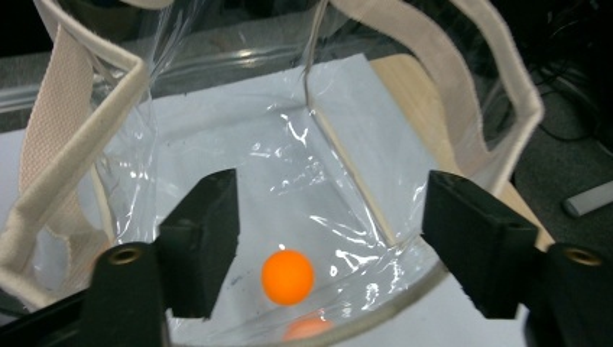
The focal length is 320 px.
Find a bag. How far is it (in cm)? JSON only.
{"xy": [334, 96], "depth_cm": 39.7}
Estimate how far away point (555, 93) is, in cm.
142.3
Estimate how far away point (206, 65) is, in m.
0.328
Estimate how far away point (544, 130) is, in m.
1.308
